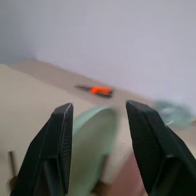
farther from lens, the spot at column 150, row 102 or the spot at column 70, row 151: spot at column 150, row 102
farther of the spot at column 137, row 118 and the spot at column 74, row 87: spot at column 74, row 87
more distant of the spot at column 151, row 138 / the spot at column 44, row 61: spot at column 44, row 61
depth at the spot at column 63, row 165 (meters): 0.064
